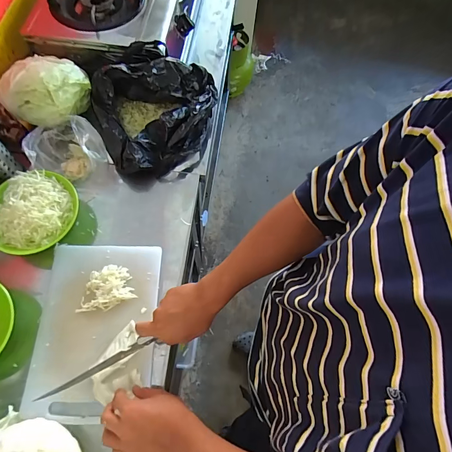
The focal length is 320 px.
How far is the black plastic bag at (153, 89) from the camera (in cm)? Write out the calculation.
Endpoints: (153, 42), (153, 178)
Actual size ≈ 30.6 cm
Size in the image = 178 − 42 = 136 px
Depth = focal length × actual size / size in the image = 320 × 30.6 / 136 = 72.0 cm
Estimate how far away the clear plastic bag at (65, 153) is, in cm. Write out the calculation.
Endpoints: (31, 168), (102, 138)
Actual size ≈ 16.2 cm
Size in the image = √((102 − 31)² + (168 − 138)²) = 77 px
Depth = focal length × actual size / size in the image = 320 × 16.2 / 77 = 67.3 cm
